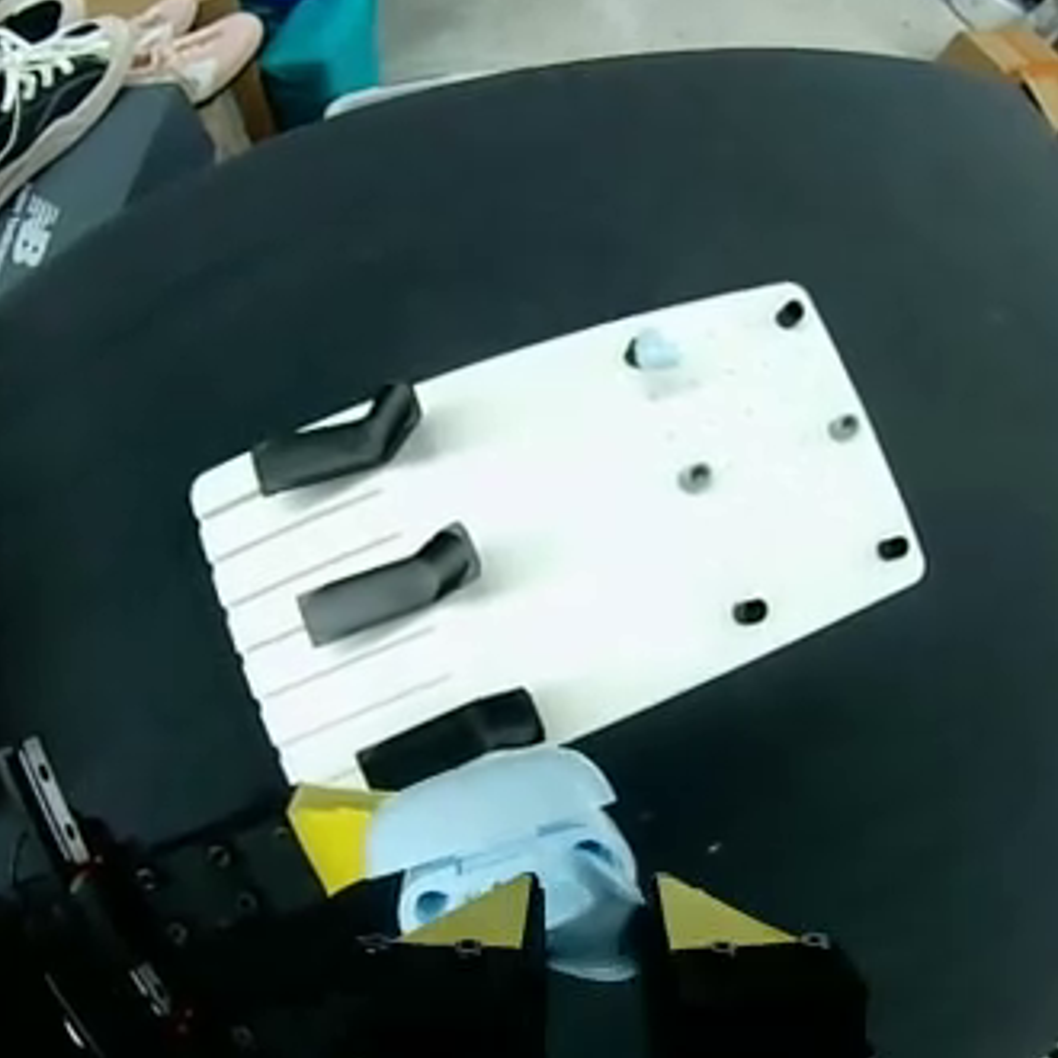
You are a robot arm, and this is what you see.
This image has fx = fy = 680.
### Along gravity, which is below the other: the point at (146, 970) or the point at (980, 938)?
the point at (980, 938)

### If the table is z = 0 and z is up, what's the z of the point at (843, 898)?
0.0 cm

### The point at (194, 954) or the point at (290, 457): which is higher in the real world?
the point at (194, 954)

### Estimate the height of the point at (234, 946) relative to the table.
13.1 cm

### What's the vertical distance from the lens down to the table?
27.5 cm

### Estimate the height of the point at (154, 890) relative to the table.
13.3 cm

